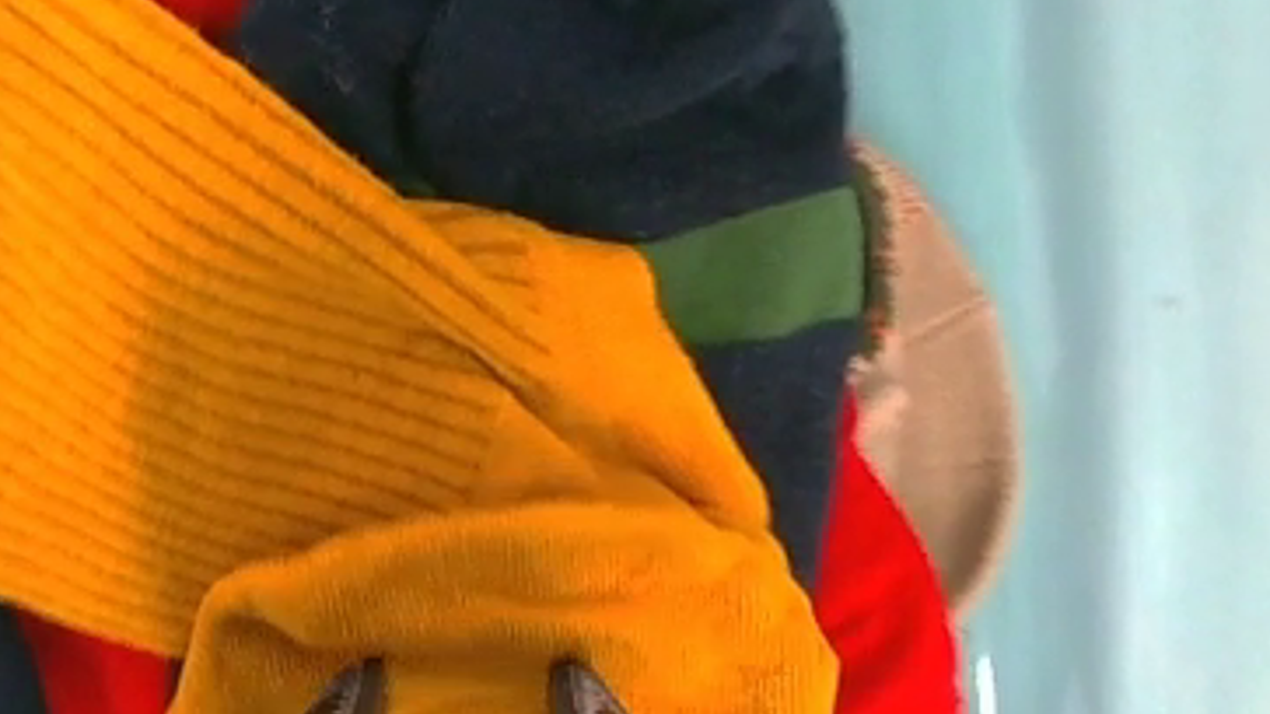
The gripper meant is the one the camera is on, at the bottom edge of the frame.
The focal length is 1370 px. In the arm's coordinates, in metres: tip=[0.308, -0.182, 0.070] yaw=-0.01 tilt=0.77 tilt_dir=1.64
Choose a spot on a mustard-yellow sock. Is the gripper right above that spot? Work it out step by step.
Mustard-yellow sock: at (40, 323)
Where the gripper would land: (460, 698)
Gap right in the image ≈ -0.038 m
Gap up in the image ≈ 0.040 m
Image right, in the arm's axes = (cos(yaw), sin(yaw)) = (cos(-0.01), sin(-0.01)) = (1.000, -0.010)
Image up, in the arm's axes = (-sin(yaw), cos(yaw)) = (0.010, 1.000)
Move = gap right × image right + gap up × image up = -0.038 × (1.000, -0.010) + 0.040 × (0.010, 1.000) = (-0.038, 0.040) m
New position = tip + move = (0.308, -0.182) + (-0.038, 0.040) = (0.270, -0.142) m
Length of the move = √((-0.038)² + 0.040²) = 0.055 m
Lined up (within 0.02 m)? 0.055 ≥ 0.02, so no
